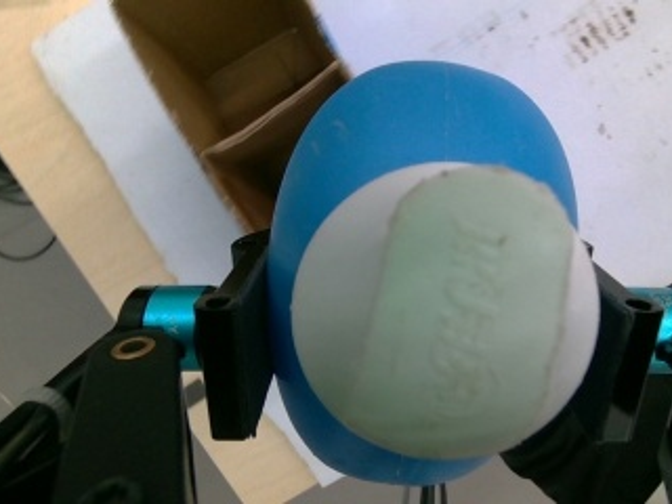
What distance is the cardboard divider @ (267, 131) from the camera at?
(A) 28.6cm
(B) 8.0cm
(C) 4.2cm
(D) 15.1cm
A
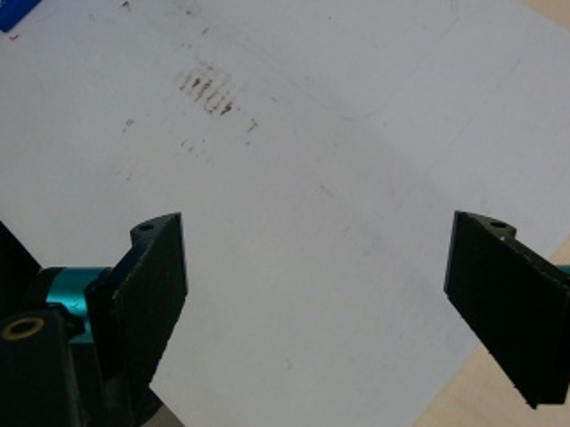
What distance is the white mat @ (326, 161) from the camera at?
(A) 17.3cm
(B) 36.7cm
B
